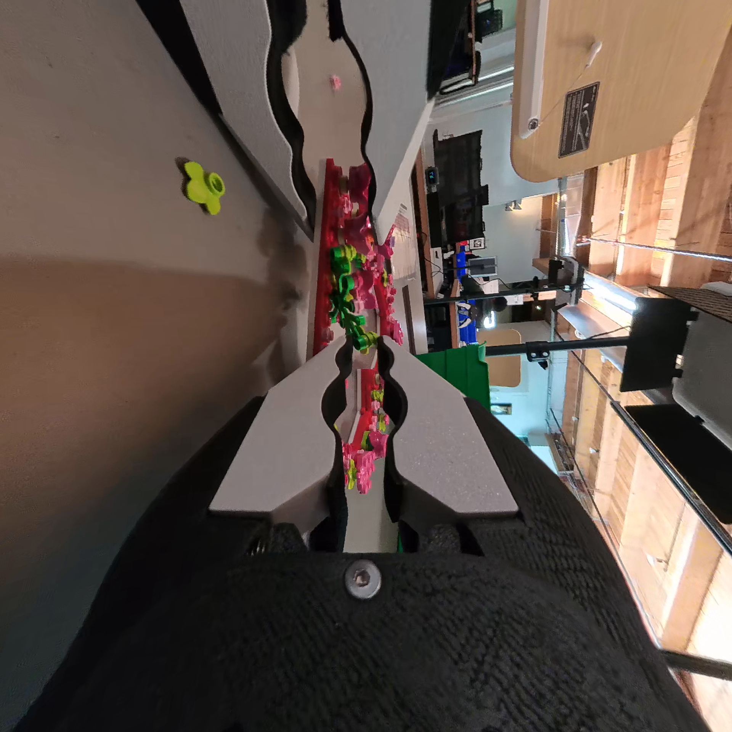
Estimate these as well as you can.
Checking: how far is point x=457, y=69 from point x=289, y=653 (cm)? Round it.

It's about 640cm.

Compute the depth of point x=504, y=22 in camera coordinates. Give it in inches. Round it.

It's 197in away.

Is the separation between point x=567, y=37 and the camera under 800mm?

yes

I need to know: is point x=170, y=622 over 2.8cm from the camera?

yes

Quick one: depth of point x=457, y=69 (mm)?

I'd estimate 4502mm.

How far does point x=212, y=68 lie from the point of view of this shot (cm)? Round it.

About 10cm from the camera.

